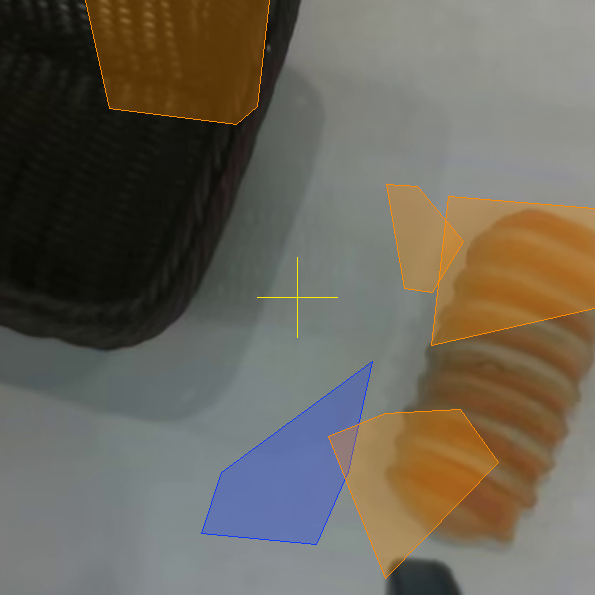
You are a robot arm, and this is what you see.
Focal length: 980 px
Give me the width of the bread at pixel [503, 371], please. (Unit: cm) 6.3
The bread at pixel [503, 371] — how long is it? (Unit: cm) 14.8
